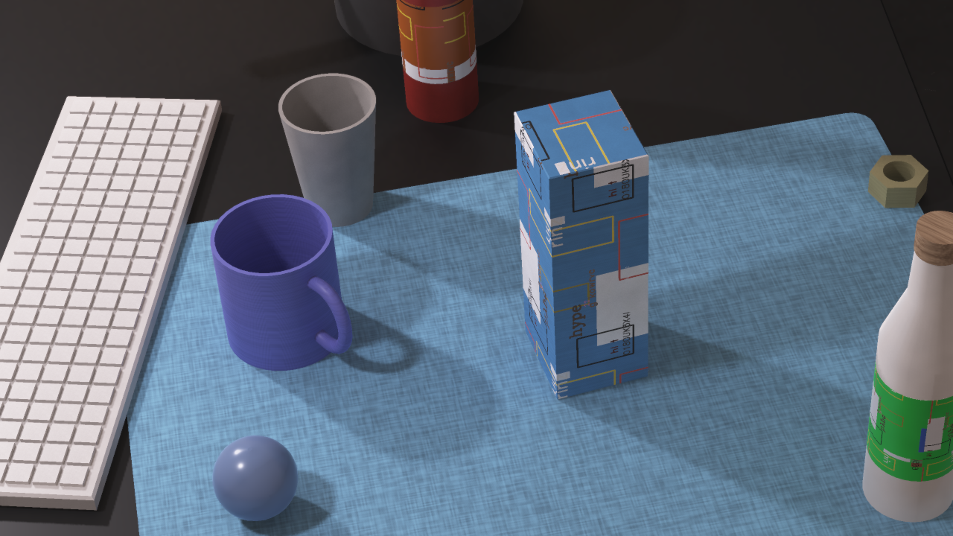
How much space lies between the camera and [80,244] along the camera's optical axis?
62.68 inches

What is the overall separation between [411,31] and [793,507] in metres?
0.508

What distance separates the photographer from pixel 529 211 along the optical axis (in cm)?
140.7

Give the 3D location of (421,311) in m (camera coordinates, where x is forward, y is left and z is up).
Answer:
(1.540, 0.041, -0.032)

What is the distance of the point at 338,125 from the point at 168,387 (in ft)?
0.839

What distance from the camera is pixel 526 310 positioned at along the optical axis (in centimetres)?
149.5

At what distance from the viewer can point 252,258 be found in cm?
153.1

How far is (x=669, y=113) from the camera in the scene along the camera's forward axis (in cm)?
169.8

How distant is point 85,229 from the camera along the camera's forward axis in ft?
5.264

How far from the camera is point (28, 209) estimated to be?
163.0cm

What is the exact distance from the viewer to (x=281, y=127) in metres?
1.712

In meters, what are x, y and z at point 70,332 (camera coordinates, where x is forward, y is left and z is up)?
(1.521, 0.295, -0.047)

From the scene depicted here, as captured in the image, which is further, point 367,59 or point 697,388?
point 367,59

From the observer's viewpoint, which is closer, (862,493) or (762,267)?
(862,493)

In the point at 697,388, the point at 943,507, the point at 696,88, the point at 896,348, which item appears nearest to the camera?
the point at 896,348

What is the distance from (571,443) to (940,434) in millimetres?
258

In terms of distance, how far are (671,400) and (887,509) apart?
17.4 centimetres
